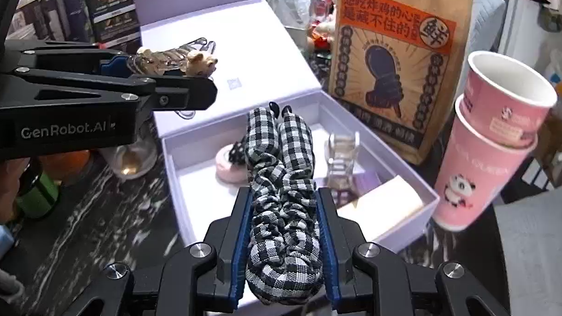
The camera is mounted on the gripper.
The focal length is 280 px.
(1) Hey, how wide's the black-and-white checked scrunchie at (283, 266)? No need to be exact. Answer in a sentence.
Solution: To grasp the black-and-white checked scrunchie at (283, 266), the gripper must open about 1 in.
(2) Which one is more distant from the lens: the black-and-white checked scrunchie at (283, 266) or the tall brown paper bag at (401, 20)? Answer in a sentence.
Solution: Between the tall brown paper bag at (401, 20) and the black-and-white checked scrunchie at (283, 266), the one that lies farther from the camera is the tall brown paper bag.
